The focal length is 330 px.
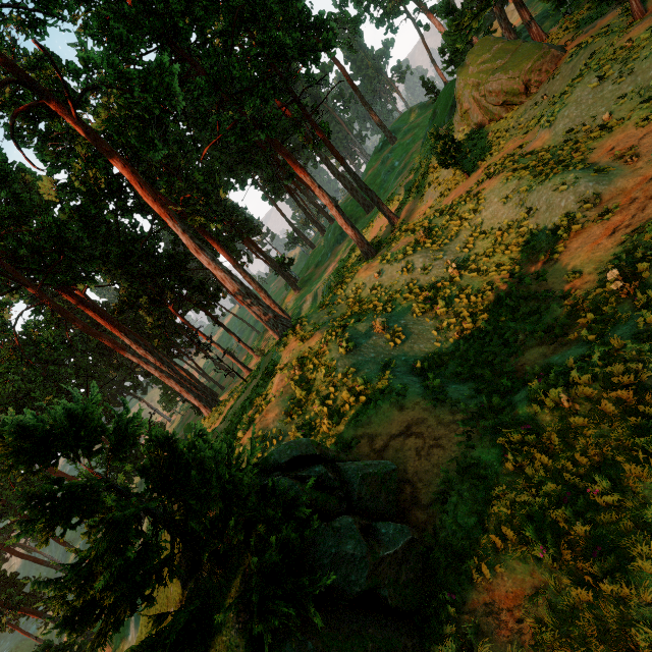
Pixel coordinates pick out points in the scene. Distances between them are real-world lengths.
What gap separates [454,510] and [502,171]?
1453cm

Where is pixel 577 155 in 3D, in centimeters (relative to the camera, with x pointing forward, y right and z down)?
(1285, 990, -673)

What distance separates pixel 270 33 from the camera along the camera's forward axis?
1911 cm

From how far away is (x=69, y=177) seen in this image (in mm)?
19688

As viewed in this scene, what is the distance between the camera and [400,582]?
5.35m

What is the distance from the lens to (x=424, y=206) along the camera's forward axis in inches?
940

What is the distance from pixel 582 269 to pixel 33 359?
29962 mm

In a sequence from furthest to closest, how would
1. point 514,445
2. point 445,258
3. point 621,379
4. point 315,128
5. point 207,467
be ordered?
point 315,128
point 445,258
point 514,445
point 621,379
point 207,467

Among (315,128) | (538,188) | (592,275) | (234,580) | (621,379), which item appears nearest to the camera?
(234,580)

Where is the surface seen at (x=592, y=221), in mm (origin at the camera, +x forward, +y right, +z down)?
(10570, 8638, -3386)

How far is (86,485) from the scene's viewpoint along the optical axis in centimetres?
368

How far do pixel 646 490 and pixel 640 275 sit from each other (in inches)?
212

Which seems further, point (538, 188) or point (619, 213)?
point (538, 188)

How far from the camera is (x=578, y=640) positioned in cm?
423

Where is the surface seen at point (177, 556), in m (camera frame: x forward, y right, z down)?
(5.43, -2.47, 3.84)

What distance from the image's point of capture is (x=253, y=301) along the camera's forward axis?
16688 millimetres

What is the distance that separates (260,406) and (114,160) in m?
12.6

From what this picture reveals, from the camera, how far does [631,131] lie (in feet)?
38.6

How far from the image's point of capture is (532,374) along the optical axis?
7.77m

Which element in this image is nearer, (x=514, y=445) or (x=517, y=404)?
(x=514, y=445)

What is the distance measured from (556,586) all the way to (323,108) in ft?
295

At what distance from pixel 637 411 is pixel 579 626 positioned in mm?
3313

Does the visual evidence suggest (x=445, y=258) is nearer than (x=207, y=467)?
No
